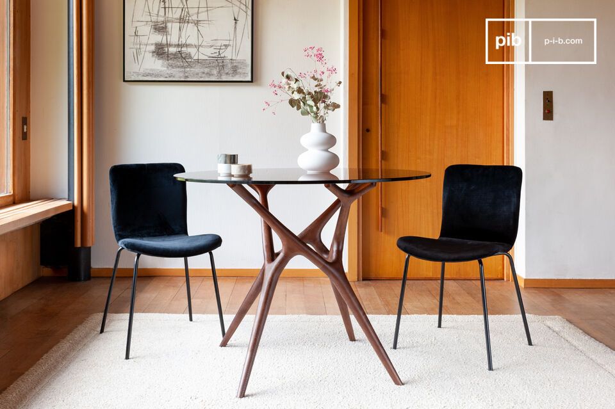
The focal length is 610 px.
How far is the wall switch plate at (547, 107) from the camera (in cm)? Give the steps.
Opposite edges: (548, 90), (548, 120)
True size ≈ 19.9 cm
Apparent size = 120 - 90 = 30 px
Distance = focal length * true size / apparent size = 610 * 19.9 / 30 = 404.6 cm
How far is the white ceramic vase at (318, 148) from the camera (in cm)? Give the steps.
Opposite edges: (318, 123), (318, 173)
True size ≈ 22.8 cm
Apparent size = 173 - 123 = 50 px
Distance = focal length * true size / apparent size = 610 * 22.8 / 50 = 278.2 cm
